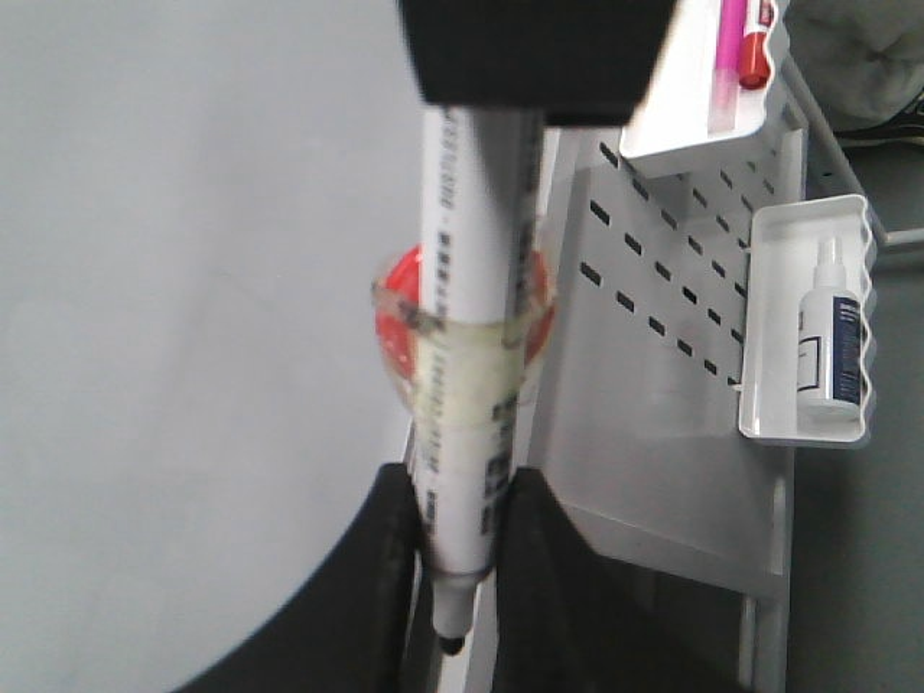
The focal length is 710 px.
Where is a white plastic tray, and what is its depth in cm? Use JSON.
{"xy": [787, 231], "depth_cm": 57.1}
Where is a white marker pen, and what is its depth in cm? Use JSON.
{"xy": [480, 152], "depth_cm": 8.5}
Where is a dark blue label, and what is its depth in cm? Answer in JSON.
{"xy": [845, 360], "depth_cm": 49.3}
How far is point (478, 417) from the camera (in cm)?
10.4
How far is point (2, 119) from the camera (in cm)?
18.4
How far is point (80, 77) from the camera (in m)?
0.200
